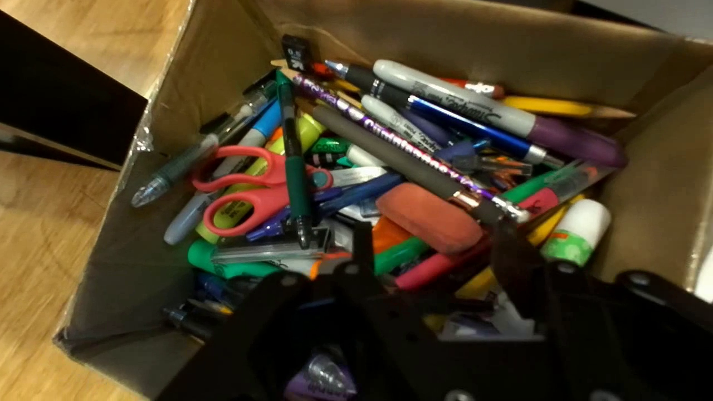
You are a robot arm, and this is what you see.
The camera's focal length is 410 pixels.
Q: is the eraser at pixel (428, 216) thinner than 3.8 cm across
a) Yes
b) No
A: a) Yes
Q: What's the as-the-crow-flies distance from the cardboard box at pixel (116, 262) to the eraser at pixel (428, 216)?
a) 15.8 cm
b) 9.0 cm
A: a) 15.8 cm
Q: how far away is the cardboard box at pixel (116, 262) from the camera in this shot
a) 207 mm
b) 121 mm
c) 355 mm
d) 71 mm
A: a) 207 mm
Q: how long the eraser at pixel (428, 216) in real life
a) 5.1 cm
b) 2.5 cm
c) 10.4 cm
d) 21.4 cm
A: a) 5.1 cm
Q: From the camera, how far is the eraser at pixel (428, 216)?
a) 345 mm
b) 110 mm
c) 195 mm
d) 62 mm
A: c) 195 mm
